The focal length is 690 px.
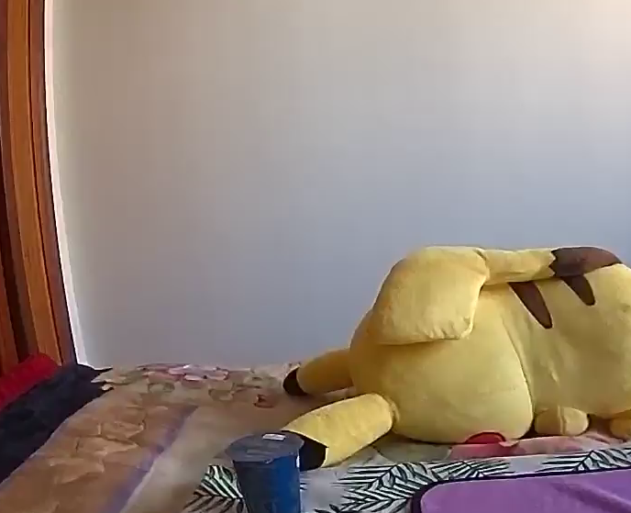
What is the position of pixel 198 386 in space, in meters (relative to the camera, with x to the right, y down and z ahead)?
(-0.172, 0.181, 0.969)

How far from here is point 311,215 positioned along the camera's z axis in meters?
1.76

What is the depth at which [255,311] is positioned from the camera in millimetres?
1826

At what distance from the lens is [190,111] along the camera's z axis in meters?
1.80

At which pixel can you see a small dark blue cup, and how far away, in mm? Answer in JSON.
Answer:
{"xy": [269, 478], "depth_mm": 536}

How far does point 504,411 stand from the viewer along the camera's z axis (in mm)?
693

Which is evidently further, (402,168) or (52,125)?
(52,125)

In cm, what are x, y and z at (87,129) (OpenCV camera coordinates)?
(-65.9, -37.5, 186.4)

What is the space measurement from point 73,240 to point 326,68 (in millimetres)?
852

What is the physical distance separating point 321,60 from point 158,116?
0.46 m

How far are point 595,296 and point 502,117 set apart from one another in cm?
102.2

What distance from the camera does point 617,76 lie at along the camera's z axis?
1565mm

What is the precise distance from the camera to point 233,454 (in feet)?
1.81

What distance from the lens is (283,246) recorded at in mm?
1788

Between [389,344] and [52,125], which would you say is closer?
[389,344]

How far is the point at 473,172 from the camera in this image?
1667 mm

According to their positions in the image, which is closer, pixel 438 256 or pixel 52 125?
pixel 438 256

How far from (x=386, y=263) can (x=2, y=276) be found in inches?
41.43
